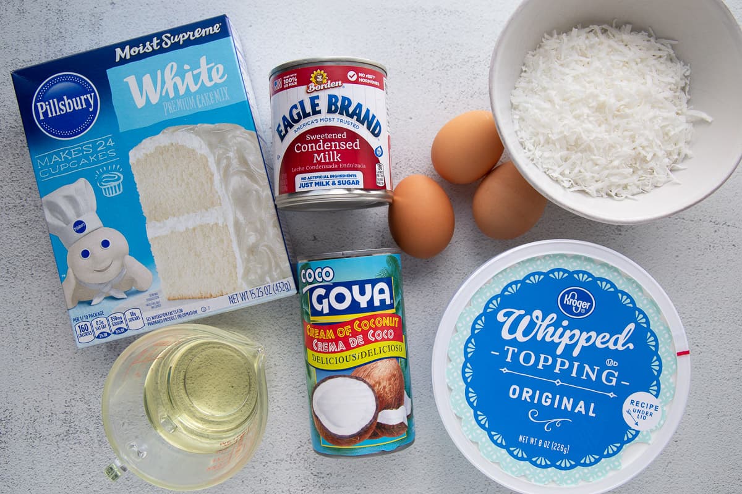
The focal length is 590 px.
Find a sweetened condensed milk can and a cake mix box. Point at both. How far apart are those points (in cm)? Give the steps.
Sweetened condensed milk can: pixel (331, 134), depth ≈ 34.3 cm
Cake mix box: pixel (154, 182), depth ≈ 38.8 cm
Offset across the image ≈ 12.1 cm
Depth offset = 38.8 − 34.3 = 4.5 cm
Total distance = √(offset across the image² + depth offset²) = √(12.1² + 4.5²) = 12.9 cm
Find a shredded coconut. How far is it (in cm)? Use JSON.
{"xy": [605, 110], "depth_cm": 35.8}
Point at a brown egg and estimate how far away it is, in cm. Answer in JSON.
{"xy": [420, 217], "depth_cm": 37.7}
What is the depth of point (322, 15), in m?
0.42
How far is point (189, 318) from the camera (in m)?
0.39
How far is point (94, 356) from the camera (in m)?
0.43
